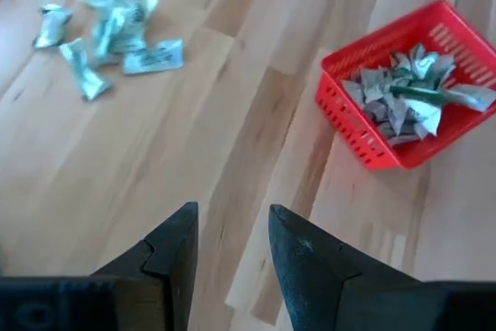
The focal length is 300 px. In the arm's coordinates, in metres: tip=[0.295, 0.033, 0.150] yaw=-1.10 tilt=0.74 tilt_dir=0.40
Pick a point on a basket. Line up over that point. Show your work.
Basket: pixel (434, 27)
Spot straight below the gripper: (212, 259)
Error right in the picture ≈ 0.219 m
Error up in the picture ≈ 0.216 m
Picture right, in the arm's axes = (cos(yaw), sin(yaw)) = (cos(-1.10), sin(-1.10)) = (0.454, -0.891)
Picture up, in the arm's axes = (-sin(yaw), cos(yaw)) = (0.891, 0.454)
Move = error right * picture right + error up * picture up = 0.219 * (0.454, -0.891) + 0.216 * (0.891, 0.454) = (0.292, -0.097) m
Target = tip + move = (0.295, 0.033) + (0.292, -0.097) = (0.587, -0.064) m
Distance to move = sqrt(0.292^2 + (-0.097)^2) = 0.308 m
Already lined up (within 0.02 m)? 0.308 >= 0.02, so no
